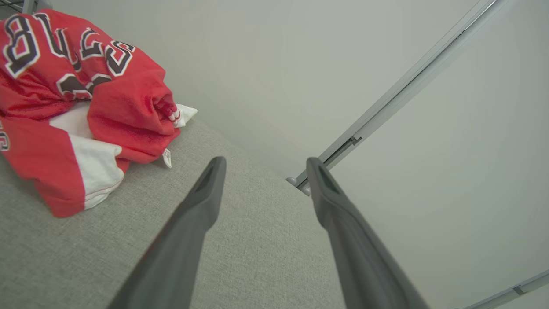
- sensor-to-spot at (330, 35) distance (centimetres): 57.9
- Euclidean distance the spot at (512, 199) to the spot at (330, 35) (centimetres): 86.6
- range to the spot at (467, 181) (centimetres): 72.9
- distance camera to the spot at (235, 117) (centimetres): 70.6
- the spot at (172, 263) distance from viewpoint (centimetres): 6.1
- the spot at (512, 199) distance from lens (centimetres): 73.7
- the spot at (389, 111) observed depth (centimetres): 65.9
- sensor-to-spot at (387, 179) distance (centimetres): 76.1
